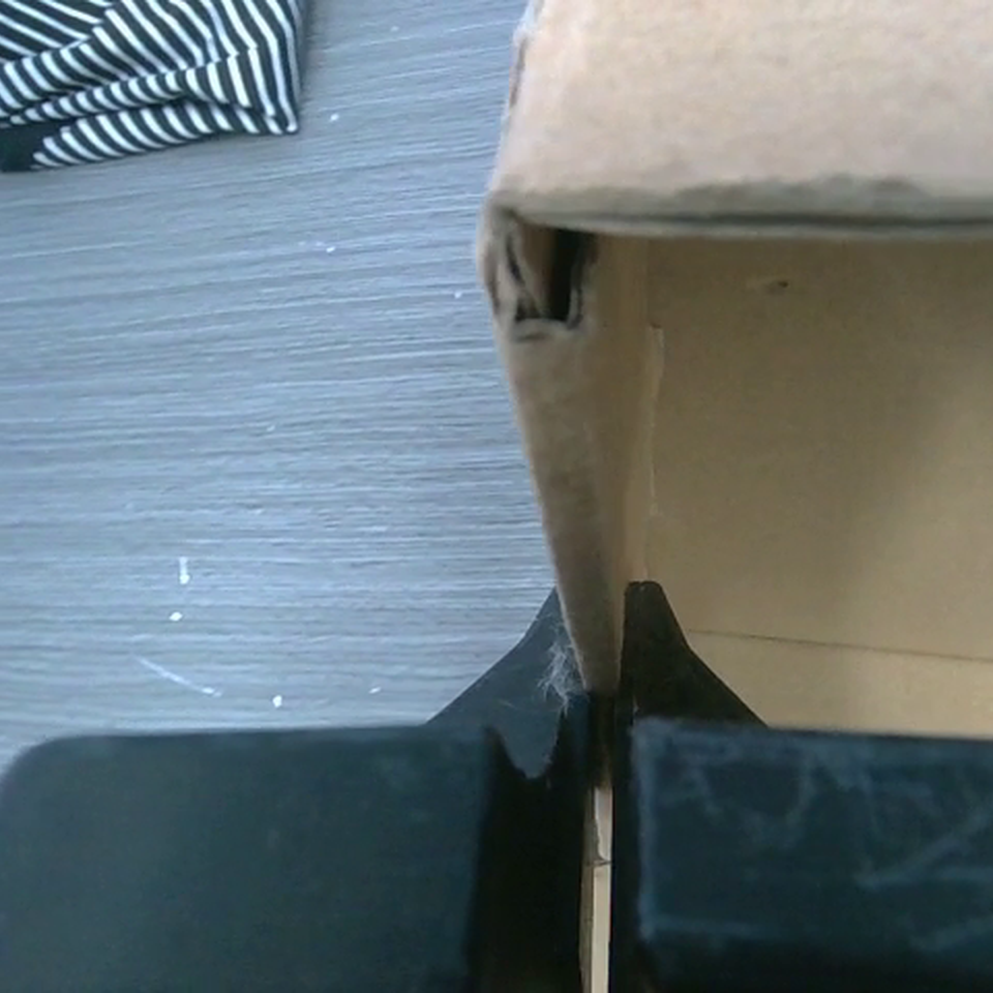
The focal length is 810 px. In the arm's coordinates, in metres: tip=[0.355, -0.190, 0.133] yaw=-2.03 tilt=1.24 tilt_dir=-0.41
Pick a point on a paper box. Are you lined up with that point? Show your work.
Paper box: pixel (905, 532)
Spot straight below the gripper: (657, 681)
Error right in the picture: about 0.069 m
Error up in the picture: about 0.027 m
Picture right, in the arm's axes = (cos(yaw), sin(yaw)) = (cos(-2.03), sin(-2.03)) = (-0.443, -0.896)
Picture up, in the arm's axes = (-sin(yaw), cos(yaw)) = (0.896, -0.443)
Move = error right * picture right + error up * picture up = 0.069 * (-0.443, -0.896) + 0.027 * (0.896, -0.443) = (-0.006, -0.074) m
New position = tip + move = (0.355, -0.190) + (-0.006, -0.074) = (0.349, -0.264) m
Length of the move = sqrt((-0.006)^2 + (-0.074)^2) = 0.074 m
Lined up (within 0.02 m)? 0.074 >= 0.02, so no
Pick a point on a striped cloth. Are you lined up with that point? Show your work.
Striped cloth: pixel (54, 81)
Spot straight below the gripper: (657, 681)
Error right in the picture: about -0.269 m
Error up in the picture: about 0.269 m
Picture right, in the arm's axes = (cos(yaw), sin(yaw)) = (cos(-2.03), sin(-2.03)) = (-0.443, -0.896)
Picture up, in the arm's axes = (-sin(yaw), cos(yaw)) = (0.896, -0.443)
Move = error right * picture right + error up * picture up = -0.269 * (-0.443, -0.896) + 0.269 * (0.896, -0.443) = (0.360, 0.122) m
New position = tip + move = (0.355, -0.190) + (0.360, 0.122) = (0.715, -0.068) m
Length of the move = sqrt(0.360^2 + 0.122^2) = 0.380 m
Lined up (within 0.02 m)? 0.380 >= 0.02, so no
